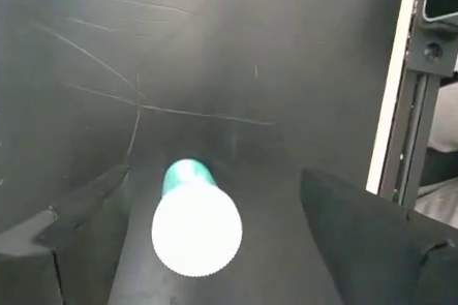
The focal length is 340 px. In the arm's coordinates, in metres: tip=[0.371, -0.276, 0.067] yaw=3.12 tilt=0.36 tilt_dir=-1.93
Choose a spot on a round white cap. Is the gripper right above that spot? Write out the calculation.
Round white cap: pixel (196, 231)
Going straight down, the gripper lands at: (218, 180)
Offset right in the image: about -0.008 m
Offset up in the image: about -0.014 m
Image right, in the arm's axes = (cos(yaw), sin(yaw)) = (cos(3.12), sin(3.12)) = (-1.000, 0.022)
Image up, in the arm's axes = (-sin(yaw), cos(yaw)) = (-0.022, -1.000)
Move = offset right * image right + offset up * image up = -0.008 * (-1.000, 0.022) + (-0.014) * (-0.022, -1.000) = (0.008, 0.014) m
Goal = tip + move = (0.371, -0.276) + (0.008, 0.014) = (0.379, -0.262) m
Length of the move = sqrt(0.008^2 + 0.014^2) = 0.016 m
Lined up (within 0.02 m)? 0.016 < 0.02, so yes
